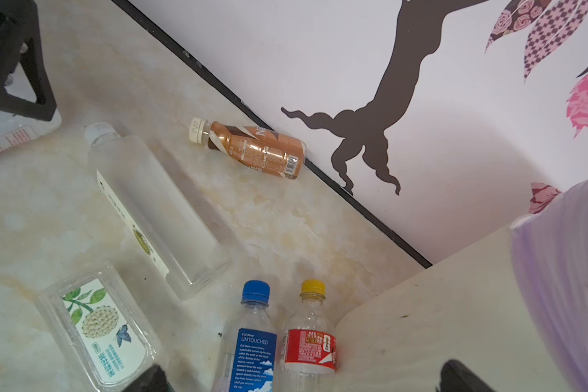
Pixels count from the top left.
> A curtain is raised over the photo from its bottom edge. Which of the blue-cap bottle at pixel (243, 382) or the leaf-label bottle at pixel (155, 208) gets covered first?
(1) the blue-cap bottle
(2) the leaf-label bottle
1
> Where would the leaf-label bottle at pixel (155, 208) land, top or bottom, once the image is given a quarter-turn clockwise?
(1) bottom
(2) top
2
> To correct an aim that landed on the yellow-cap bottle at pixel (308, 360) when the leaf-label bottle at pixel (155, 208) was the target, which way in the image should it move, left or right?
(1) right
(2) left
2
